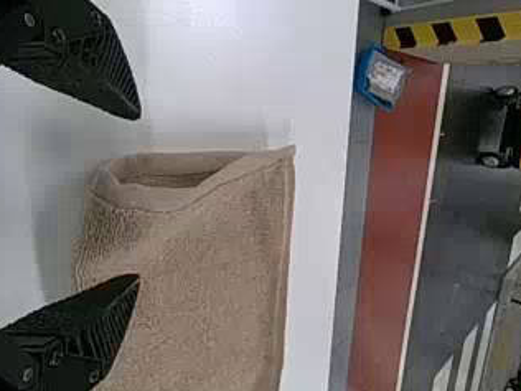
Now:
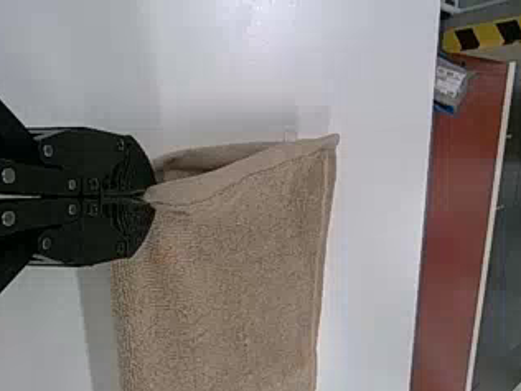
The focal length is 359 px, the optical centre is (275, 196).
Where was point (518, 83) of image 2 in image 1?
[451, 84]
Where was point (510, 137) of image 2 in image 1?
[443, 136]
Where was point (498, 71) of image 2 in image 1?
[433, 71]
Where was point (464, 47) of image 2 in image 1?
[402, 45]
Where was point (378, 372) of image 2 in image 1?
[296, 368]
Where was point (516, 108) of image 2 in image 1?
[449, 107]
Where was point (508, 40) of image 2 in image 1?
[442, 41]
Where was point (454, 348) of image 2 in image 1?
[389, 335]
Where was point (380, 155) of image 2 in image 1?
[296, 138]
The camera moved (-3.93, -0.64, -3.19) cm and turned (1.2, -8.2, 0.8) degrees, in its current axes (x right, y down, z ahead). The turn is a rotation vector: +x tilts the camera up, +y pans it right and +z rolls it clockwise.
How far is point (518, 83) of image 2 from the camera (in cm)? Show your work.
Match in image 1: (451, 84)
Lens distortion: small
Corrected for the turn = (451, 84) rotated by (-1.2, 8.2, -0.8) degrees = (517, 80)
Disparity in y = 80 - 83 = -3 px, too small to triangulate
Estimated depth: about 247.5 cm
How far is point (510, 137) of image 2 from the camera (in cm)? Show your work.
Match in image 1: (443, 136)
Lens distortion: small
Corrected for the turn = (443, 136) rotated by (-1.2, 8.2, -0.8) degrees = (509, 136)
Disparity in x = 509 - 510 = -1 px, too small to triangulate
Estimated depth: about 254.9 cm
